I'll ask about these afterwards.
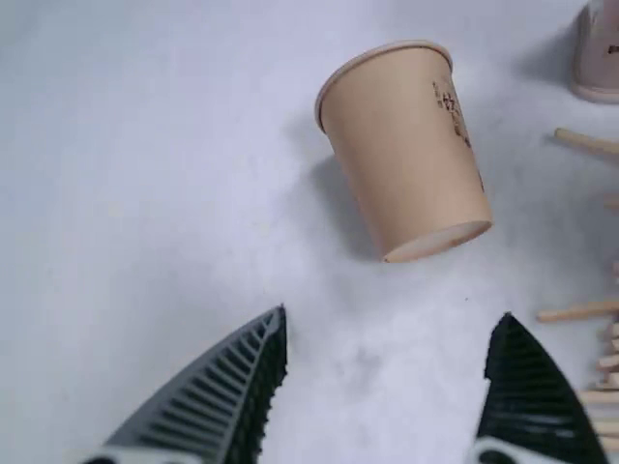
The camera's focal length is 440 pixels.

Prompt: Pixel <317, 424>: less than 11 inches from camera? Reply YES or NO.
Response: YES

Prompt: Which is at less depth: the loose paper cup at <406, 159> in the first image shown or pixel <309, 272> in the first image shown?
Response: loose paper cup at <406, 159> in the first image shown

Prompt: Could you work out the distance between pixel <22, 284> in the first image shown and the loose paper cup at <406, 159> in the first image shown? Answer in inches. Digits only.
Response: 9.3

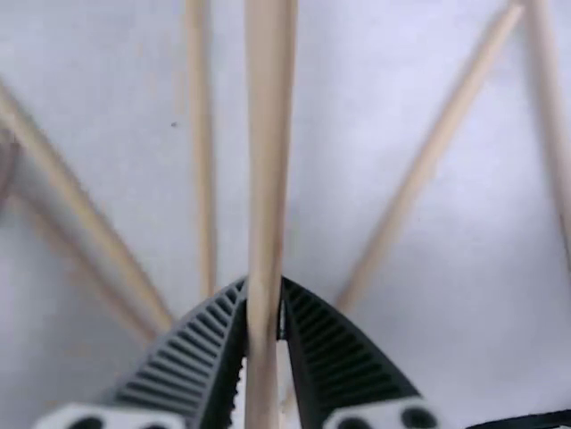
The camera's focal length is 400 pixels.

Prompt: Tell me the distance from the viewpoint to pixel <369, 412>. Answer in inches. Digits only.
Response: 3.1

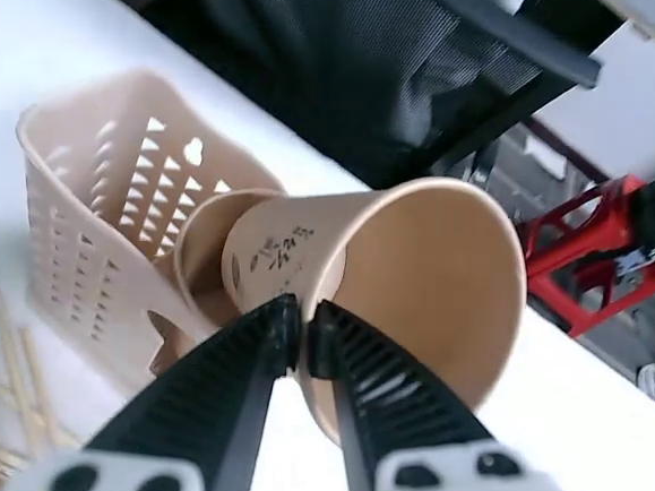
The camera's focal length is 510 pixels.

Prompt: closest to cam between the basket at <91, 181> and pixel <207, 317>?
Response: pixel <207, 317>

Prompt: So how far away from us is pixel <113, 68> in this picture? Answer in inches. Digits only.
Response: 16.7

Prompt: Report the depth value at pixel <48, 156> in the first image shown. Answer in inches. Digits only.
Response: 11.5

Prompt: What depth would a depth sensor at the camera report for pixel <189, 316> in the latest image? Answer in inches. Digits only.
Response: 8.2

